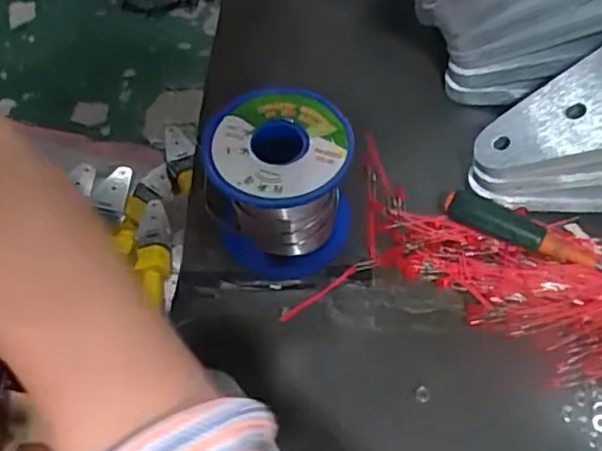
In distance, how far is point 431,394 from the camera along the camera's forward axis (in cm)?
25.5

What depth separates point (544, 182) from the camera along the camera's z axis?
0.942ft

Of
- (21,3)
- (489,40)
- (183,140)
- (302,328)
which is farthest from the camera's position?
(21,3)

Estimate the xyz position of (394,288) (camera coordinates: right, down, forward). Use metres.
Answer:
(0.046, 0.031, 0.286)

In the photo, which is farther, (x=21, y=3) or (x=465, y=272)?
(x=21, y=3)

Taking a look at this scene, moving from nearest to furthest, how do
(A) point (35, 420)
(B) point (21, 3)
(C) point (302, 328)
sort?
(C) point (302, 328) → (A) point (35, 420) → (B) point (21, 3)

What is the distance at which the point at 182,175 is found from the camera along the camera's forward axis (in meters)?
1.301

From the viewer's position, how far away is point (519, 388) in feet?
0.831

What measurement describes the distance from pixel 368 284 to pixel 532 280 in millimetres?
79

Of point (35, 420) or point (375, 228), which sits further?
point (35, 420)

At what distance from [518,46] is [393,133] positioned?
8.3 cm

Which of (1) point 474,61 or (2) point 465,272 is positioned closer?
(2) point 465,272

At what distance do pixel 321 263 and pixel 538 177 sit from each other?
0.116 m

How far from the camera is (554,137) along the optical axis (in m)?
0.276

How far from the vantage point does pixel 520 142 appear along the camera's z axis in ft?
0.935

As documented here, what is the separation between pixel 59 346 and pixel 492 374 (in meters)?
0.181

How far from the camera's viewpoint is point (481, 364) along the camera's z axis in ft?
0.857

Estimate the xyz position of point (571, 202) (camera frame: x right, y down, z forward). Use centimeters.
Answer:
(13.8, -1.2, 29.4)

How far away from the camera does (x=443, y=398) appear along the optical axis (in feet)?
0.836

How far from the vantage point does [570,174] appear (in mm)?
279

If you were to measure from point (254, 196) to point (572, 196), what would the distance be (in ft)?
0.530

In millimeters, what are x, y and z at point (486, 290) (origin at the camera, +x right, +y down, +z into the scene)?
(89, 31, 279)

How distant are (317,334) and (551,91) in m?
0.167
